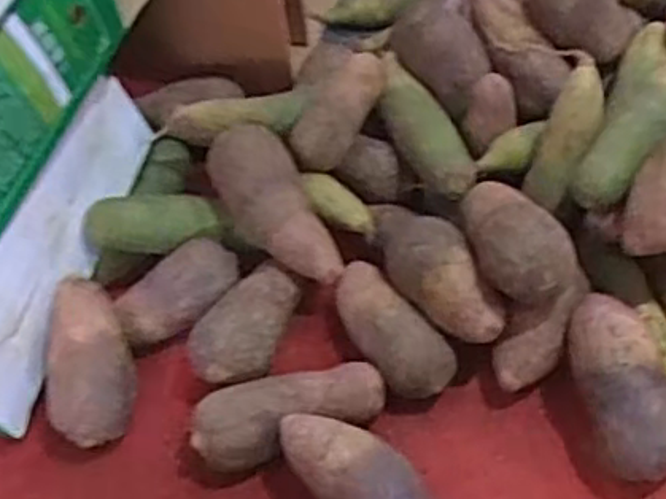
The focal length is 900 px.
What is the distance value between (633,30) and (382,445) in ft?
1.74

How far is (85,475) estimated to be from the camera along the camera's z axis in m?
0.81

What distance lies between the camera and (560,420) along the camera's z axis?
826 millimetres

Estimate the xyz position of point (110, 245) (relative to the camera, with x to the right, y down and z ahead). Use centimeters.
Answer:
(-21.9, -0.4, 89.8)

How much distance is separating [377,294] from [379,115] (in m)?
0.20

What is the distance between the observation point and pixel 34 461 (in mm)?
815

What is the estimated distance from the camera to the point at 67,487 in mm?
797

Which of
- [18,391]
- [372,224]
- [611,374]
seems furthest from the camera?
[372,224]

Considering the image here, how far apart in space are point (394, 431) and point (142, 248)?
0.31 m

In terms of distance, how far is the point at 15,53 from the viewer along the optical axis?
0.73 m

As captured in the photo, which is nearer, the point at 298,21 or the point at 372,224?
the point at 372,224

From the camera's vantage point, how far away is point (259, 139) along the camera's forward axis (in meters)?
0.87

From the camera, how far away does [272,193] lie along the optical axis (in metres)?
0.85

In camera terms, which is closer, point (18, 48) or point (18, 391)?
point (18, 48)

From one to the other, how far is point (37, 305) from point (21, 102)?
186mm

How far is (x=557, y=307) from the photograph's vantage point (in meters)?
0.77

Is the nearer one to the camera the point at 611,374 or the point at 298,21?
the point at 611,374

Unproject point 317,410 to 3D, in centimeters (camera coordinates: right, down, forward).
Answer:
(-1.4, 13.8, 76.7)

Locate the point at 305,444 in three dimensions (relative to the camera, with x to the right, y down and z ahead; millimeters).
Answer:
(-22, 156, 716)

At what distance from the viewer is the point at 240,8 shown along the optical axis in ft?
3.17

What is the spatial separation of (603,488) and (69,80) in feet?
1.92

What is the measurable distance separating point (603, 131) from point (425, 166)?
0.17 meters

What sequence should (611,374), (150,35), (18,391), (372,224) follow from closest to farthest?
1. (611,374)
2. (18,391)
3. (372,224)
4. (150,35)
